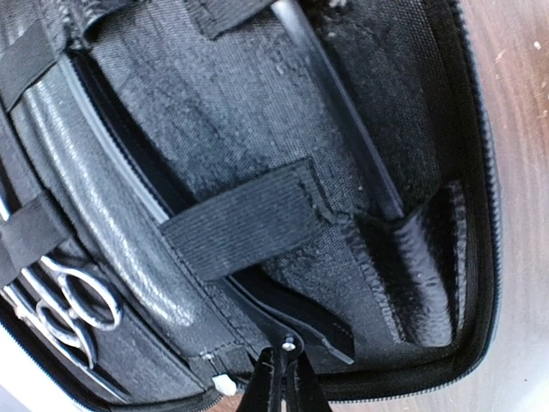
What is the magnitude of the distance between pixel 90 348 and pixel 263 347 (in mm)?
79

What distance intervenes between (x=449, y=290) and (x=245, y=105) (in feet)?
0.252

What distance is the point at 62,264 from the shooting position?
0.083 m

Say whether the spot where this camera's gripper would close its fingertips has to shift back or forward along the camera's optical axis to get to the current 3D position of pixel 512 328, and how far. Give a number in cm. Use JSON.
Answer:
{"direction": "forward", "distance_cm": 3.4}

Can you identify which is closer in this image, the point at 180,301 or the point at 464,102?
the point at 464,102

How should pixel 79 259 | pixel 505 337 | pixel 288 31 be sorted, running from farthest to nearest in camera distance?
pixel 505 337 > pixel 79 259 > pixel 288 31

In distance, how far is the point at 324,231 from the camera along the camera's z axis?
7.4 cm

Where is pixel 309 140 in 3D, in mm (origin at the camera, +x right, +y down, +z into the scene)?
(7, -15, 67)

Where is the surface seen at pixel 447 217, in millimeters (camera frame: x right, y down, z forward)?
(47, 4, 72)

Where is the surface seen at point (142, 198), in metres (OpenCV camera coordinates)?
(-0.035, -0.001, 0.069)

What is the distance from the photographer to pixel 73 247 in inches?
3.27

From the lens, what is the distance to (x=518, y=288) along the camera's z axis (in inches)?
4.46

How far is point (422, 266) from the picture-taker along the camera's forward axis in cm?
6.9

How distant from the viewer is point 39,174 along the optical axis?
73 mm

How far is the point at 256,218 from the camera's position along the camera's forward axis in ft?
0.226

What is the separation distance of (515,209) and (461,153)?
0.059m

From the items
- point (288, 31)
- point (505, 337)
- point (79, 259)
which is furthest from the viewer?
point (505, 337)

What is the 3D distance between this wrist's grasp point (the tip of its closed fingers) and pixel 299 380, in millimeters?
24

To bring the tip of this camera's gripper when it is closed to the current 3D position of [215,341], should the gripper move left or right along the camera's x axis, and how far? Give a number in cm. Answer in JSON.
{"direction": "left", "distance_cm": 2.6}

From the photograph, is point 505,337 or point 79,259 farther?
point 505,337

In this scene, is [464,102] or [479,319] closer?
[464,102]

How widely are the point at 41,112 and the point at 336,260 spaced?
0.099 m

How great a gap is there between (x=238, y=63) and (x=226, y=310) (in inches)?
2.99

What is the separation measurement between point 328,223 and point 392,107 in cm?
3.3

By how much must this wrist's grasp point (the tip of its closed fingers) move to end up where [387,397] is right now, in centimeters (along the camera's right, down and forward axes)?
(4.3, 2.4, 0.3)

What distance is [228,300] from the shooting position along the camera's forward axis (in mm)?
91

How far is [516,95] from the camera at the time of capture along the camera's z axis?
77 mm
